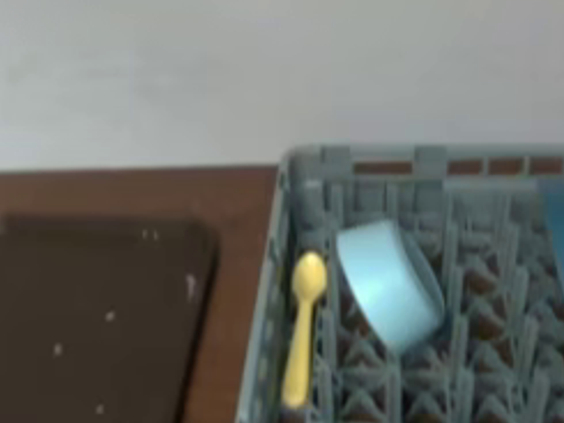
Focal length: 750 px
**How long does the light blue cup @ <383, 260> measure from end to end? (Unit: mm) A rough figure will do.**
105

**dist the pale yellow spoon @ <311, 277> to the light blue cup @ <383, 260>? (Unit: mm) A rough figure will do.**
116

